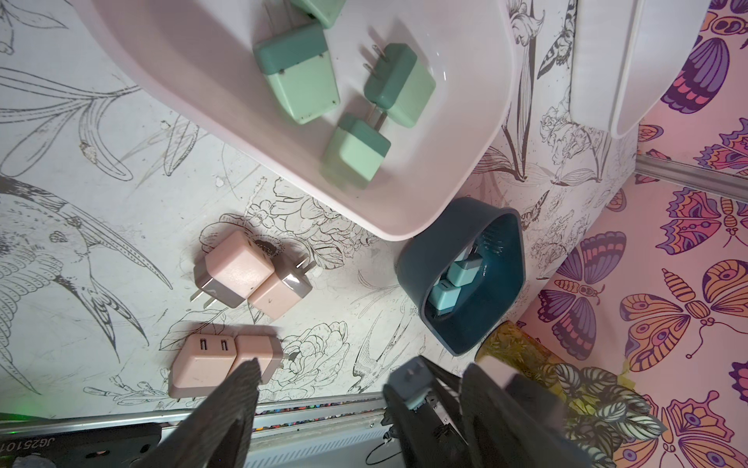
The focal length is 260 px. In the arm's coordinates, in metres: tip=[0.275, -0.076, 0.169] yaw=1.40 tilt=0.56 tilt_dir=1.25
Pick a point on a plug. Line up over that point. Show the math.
Plug: pixel (235, 267)
Going straight down, the gripper lands at: (257, 203)
Error right in the picture: about -0.029 m
Error up in the picture: about -0.031 m
Picture right, in the arm's axes = (cos(yaw), sin(yaw)) = (cos(1.40), sin(1.40)) = (0.170, 0.985)
Picture up, in the arm's axes = (-sin(yaw), cos(yaw)) = (-0.985, 0.170)
Move = error right * picture right + error up * picture up = -0.029 * (0.170, 0.985) + (-0.031) * (-0.985, 0.170) = (0.026, -0.034) m
Goal = tip + move = (0.275, -0.076) + (0.026, -0.034) = (0.301, -0.110) m
Distance to move = sqrt(0.026^2 + (-0.034)^2) = 0.043 m
Lined up to begin with (within 0.02 m)? 0.043 >= 0.02, so no
